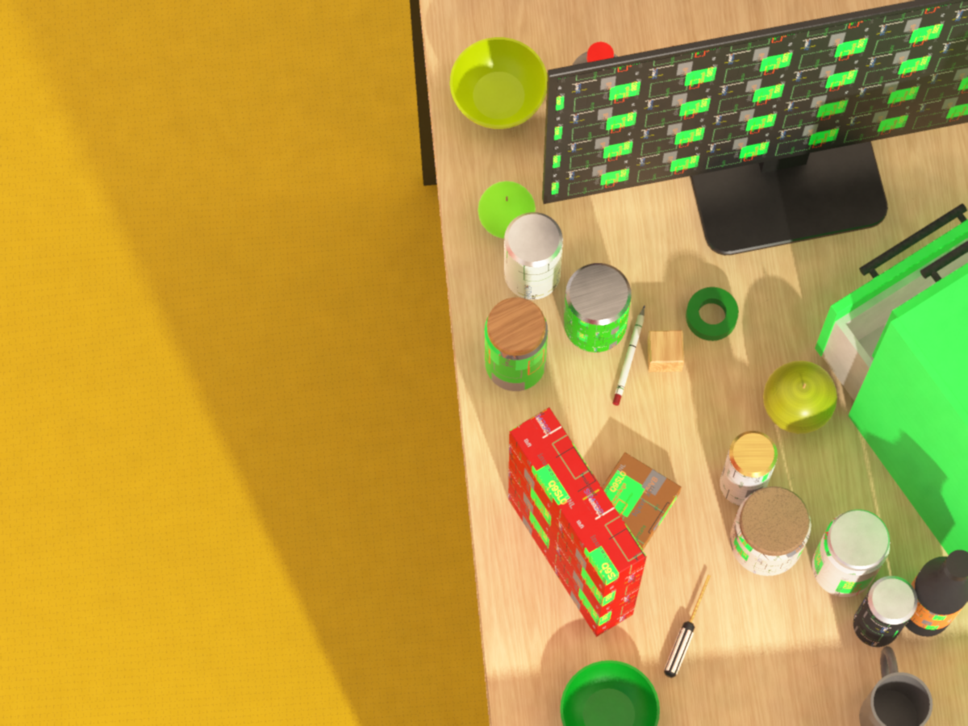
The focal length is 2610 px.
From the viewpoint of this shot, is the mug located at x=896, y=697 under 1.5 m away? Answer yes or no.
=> no
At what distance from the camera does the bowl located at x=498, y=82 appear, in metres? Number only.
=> 3.13
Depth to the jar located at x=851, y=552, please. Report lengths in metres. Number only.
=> 2.82
